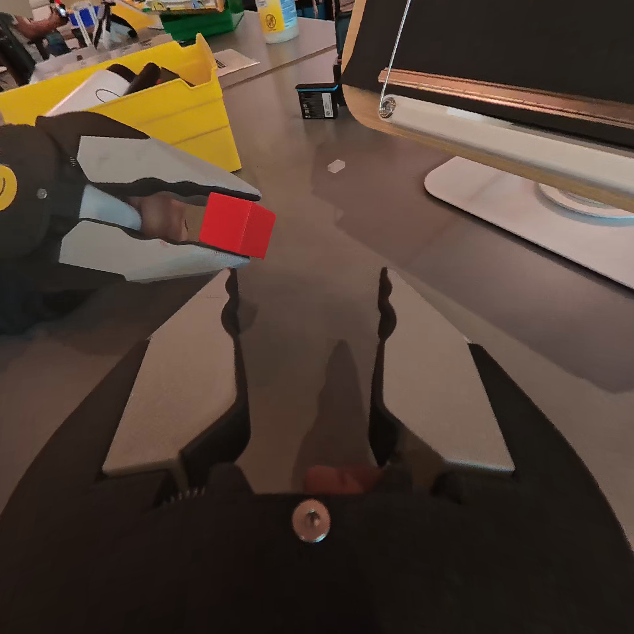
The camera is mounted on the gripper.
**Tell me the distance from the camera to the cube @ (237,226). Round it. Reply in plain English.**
The cube @ (237,226) has a depth from the camera of 0.15m.

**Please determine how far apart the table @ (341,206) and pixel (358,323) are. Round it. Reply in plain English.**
Pixel (358,323) lies at a distance from the table @ (341,206) of about 0.13m.

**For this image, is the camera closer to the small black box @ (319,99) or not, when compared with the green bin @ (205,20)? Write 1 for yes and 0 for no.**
1

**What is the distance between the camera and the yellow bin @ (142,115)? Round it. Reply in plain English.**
The photo places the yellow bin @ (142,115) at a depth of 0.29m.

